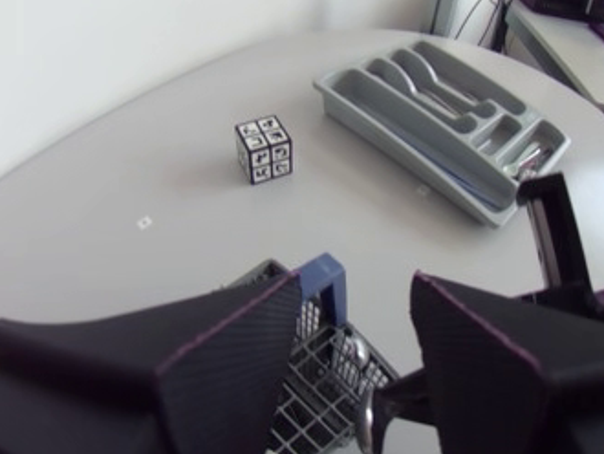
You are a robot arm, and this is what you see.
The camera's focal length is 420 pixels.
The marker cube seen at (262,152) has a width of 7.2 cm.
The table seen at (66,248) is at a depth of 43.7 cm.
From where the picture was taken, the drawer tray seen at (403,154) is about 56.5 cm away.
